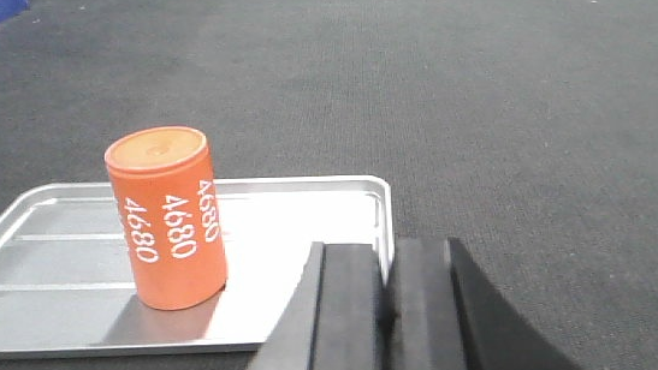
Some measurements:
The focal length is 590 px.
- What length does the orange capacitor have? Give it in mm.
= 91
